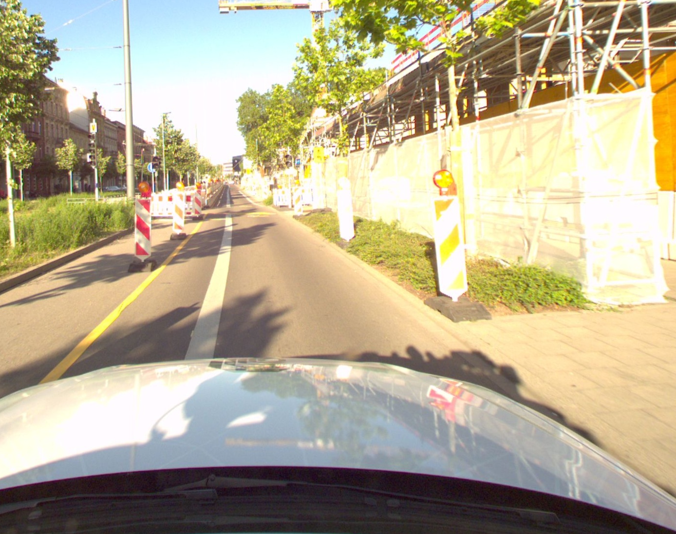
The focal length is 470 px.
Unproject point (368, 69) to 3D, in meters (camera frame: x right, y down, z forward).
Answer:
(0.96, -6.28, 14.98)

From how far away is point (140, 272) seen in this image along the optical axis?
7.76 metres

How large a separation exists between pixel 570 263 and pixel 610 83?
4145 millimetres

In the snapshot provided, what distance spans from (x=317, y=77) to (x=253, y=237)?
5.79 metres

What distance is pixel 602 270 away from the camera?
612cm

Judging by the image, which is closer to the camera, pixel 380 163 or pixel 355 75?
pixel 380 163

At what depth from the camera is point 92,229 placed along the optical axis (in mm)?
11692

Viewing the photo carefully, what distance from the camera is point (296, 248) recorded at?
1089cm

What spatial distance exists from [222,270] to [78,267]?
2764 mm

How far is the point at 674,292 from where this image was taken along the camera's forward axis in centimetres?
624

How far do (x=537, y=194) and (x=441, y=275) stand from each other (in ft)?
5.83

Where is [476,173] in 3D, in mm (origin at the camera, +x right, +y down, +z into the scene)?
(2090, -1487, 7916)

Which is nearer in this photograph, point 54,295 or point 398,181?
point 54,295

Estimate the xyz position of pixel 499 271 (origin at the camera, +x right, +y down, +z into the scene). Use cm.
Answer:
(187, 1, 637)

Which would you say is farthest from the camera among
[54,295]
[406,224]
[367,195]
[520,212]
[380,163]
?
[367,195]

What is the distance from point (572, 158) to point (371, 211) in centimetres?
839

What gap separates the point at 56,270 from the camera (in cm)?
784

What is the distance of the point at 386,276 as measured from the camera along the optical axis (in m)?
7.62

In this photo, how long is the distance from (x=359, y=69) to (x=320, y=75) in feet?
4.08

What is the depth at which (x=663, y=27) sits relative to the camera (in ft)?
22.4

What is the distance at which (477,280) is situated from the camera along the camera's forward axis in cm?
621

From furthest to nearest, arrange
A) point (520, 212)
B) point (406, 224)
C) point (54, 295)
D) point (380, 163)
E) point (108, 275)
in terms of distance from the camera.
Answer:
point (380, 163), point (406, 224), point (108, 275), point (520, 212), point (54, 295)
